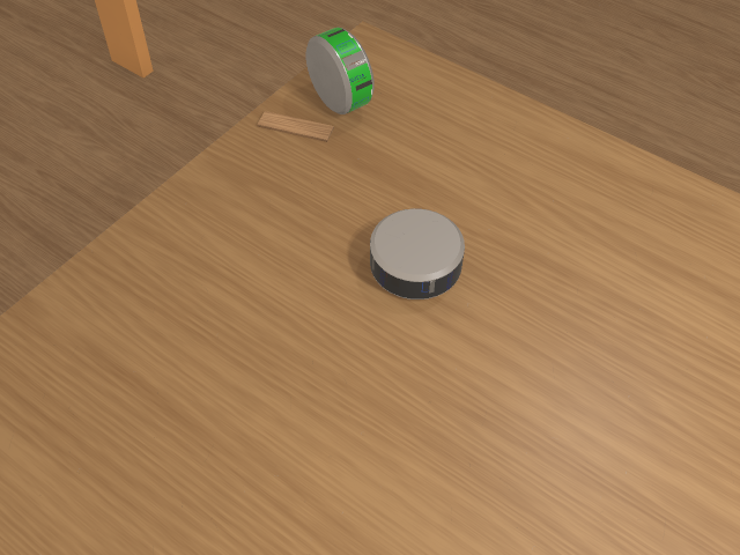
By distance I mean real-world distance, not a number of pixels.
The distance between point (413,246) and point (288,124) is 23.2 cm.
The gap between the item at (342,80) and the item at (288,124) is 1.5 cm.
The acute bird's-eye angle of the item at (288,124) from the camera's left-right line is 17°.
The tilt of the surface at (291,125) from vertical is 88°.
